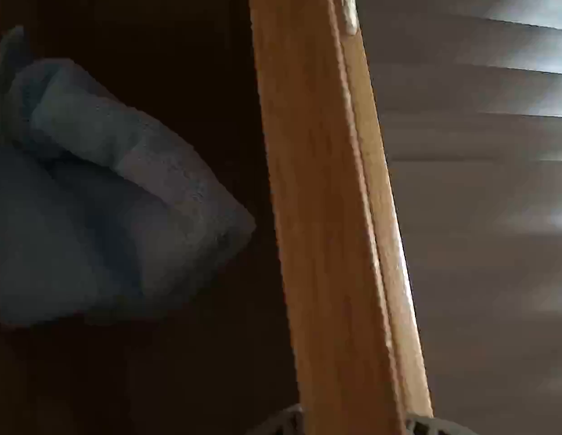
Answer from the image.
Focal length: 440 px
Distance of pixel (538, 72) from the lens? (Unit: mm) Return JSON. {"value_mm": 1414}
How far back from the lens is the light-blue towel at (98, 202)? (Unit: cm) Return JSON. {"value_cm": 26.1}
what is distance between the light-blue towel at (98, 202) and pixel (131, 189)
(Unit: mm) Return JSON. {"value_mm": 22}
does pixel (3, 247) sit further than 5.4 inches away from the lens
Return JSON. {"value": true}
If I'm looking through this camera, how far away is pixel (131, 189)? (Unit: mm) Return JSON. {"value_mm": 255}
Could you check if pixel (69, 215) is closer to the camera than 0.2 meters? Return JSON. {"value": false}
